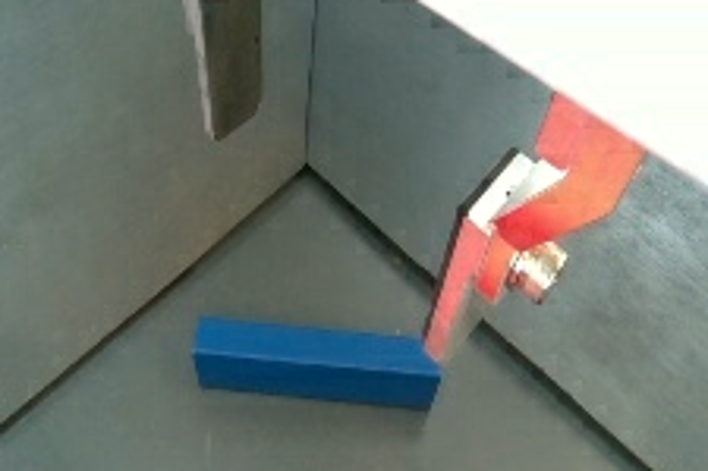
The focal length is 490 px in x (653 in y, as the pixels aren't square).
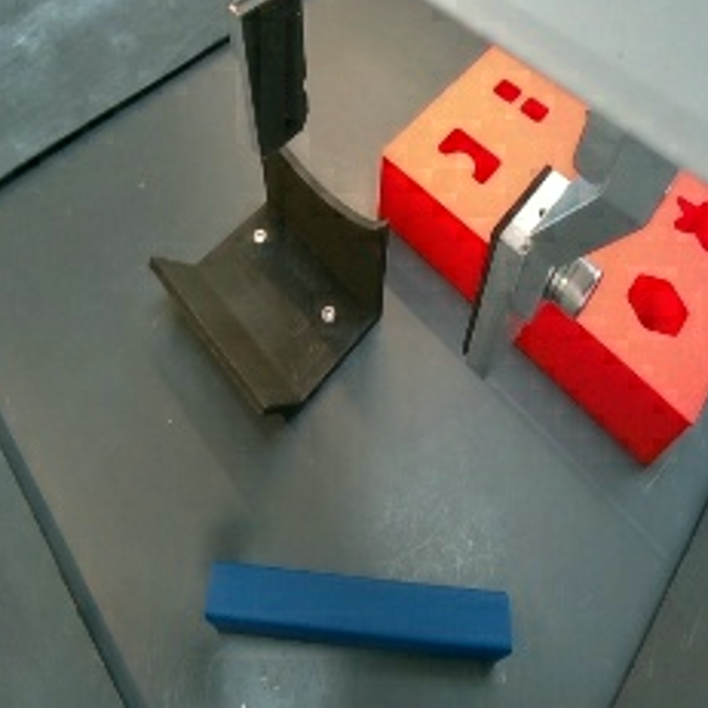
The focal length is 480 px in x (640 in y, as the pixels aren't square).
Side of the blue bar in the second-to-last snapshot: left.
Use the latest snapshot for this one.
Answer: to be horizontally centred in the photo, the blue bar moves right.
